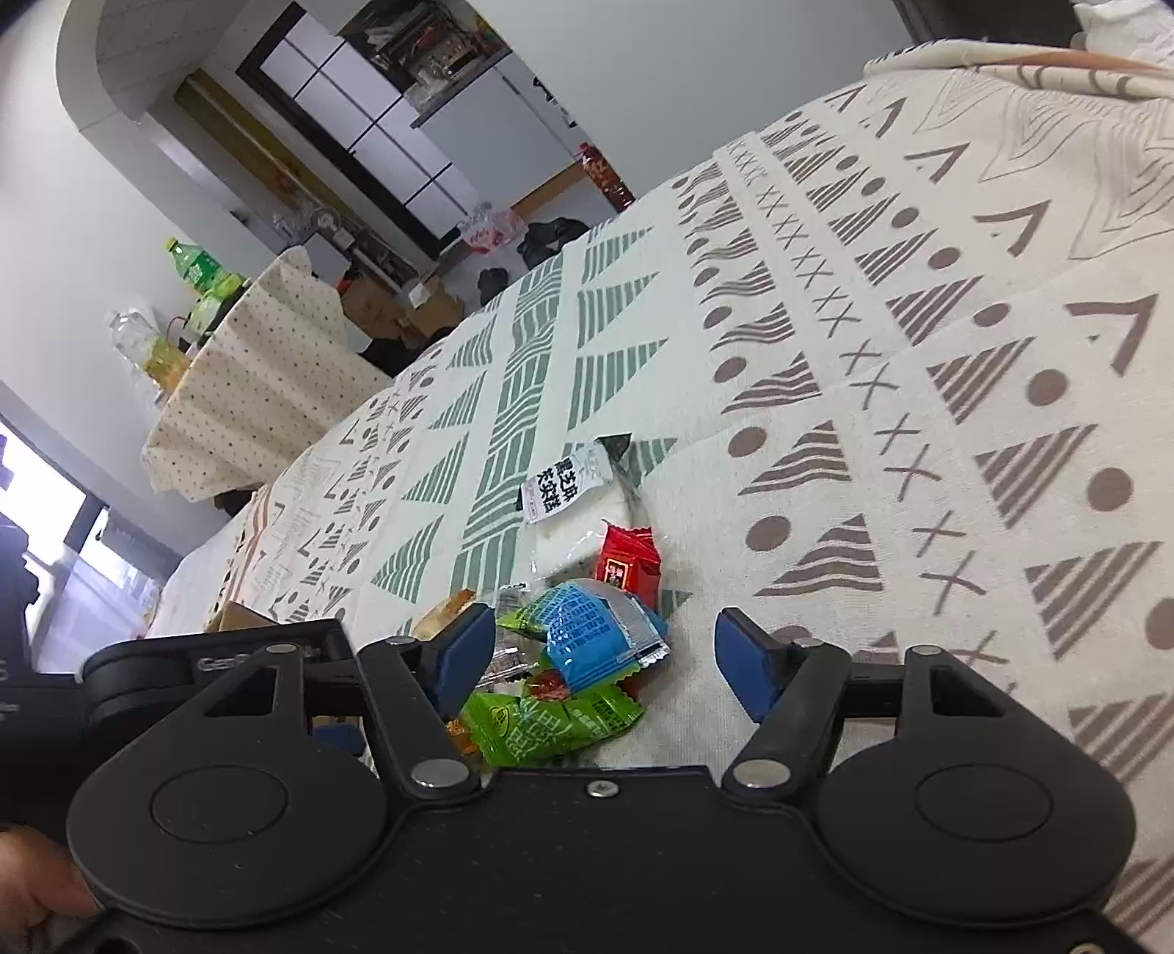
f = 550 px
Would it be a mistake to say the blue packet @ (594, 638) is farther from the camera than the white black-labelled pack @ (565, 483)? yes
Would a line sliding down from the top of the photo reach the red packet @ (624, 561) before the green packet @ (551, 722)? yes
